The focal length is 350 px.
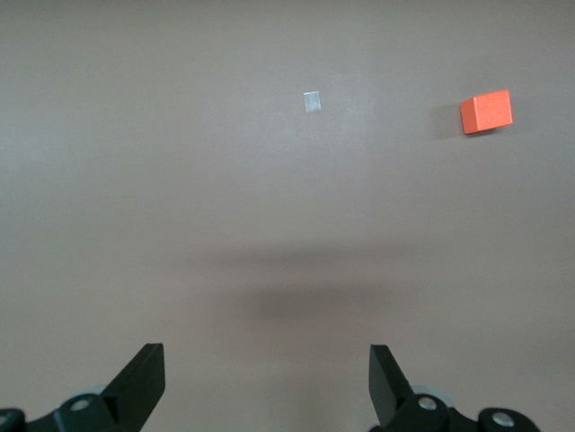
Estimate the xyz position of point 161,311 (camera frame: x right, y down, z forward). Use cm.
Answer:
(-22.9, 16.3, 61.5)

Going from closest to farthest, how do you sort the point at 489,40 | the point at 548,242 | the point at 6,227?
the point at 489,40, the point at 548,242, the point at 6,227

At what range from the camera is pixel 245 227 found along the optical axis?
583 millimetres

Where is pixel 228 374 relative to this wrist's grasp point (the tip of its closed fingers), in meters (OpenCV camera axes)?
(-0.100, 0.215, 0.458)

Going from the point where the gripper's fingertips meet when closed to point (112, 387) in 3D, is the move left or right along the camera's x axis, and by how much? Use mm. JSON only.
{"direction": "left", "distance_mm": 48}

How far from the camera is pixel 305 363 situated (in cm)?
60.9

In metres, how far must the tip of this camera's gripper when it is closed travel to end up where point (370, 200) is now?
0.432

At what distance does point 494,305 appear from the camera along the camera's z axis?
572 mm

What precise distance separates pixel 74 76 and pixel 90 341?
1.517 feet

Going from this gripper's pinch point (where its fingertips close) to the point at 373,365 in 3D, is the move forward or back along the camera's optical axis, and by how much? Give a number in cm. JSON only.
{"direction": "back", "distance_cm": 2.2}

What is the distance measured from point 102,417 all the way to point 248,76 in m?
0.532

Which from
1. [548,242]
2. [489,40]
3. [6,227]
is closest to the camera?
[489,40]

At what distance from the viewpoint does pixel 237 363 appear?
61.8 centimetres

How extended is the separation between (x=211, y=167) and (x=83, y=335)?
1.287 feet

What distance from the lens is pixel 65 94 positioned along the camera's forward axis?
0.573m

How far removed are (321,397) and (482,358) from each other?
0.284 meters

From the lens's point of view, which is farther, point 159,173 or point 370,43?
point 159,173

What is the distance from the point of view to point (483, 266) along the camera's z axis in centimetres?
56.5

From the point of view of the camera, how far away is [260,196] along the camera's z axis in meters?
0.574

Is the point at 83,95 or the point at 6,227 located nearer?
the point at 83,95

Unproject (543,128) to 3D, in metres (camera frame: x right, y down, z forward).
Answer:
(0.388, -0.140, 0.529)

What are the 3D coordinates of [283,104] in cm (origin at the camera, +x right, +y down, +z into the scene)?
(-1.1, -18.2, 55.1)

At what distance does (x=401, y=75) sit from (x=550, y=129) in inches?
9.55

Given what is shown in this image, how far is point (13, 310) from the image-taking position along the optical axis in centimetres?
63.5

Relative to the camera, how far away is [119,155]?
58.0 centimetres

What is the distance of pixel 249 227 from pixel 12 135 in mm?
435
